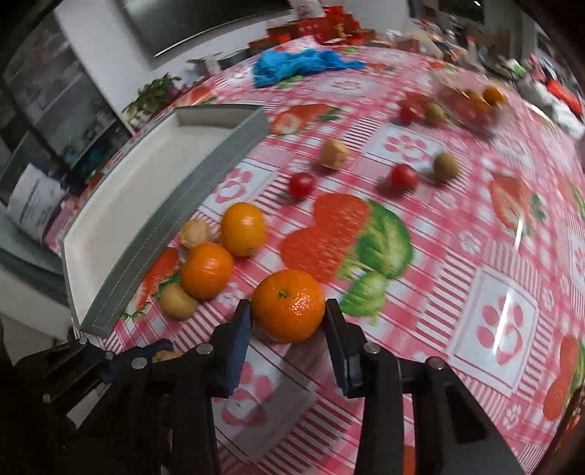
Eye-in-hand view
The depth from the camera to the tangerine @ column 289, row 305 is 4.0 in.
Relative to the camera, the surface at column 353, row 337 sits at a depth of 3.4 in.
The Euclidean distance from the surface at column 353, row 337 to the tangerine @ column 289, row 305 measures 1.3 in.
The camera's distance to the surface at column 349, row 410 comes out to 3.8 in.
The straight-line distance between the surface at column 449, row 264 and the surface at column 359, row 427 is 4.5 in.
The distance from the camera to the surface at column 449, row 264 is 4.7 in.
